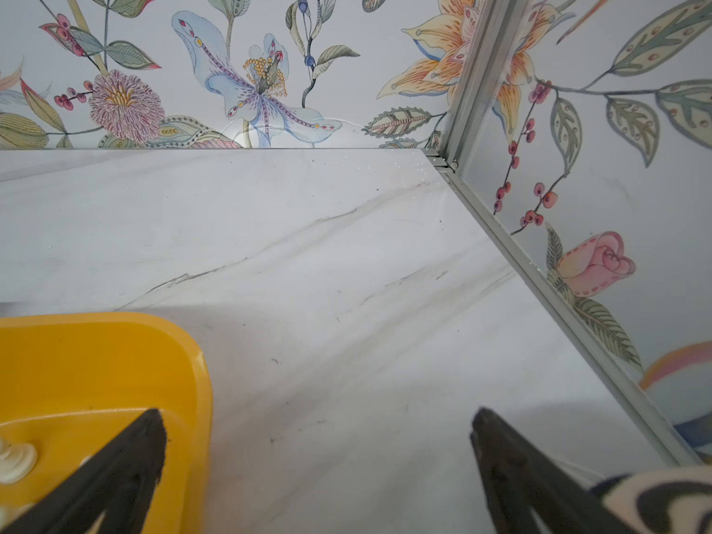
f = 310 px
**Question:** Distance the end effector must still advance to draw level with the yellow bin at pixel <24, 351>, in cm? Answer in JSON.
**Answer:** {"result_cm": 5.0}

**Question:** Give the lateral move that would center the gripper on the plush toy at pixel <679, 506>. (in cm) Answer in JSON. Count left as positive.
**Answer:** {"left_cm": -11.5}

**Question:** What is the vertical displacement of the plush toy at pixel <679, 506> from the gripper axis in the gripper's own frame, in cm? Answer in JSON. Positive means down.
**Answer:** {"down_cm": 2.5}

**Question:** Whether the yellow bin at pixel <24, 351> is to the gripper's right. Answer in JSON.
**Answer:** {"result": false}

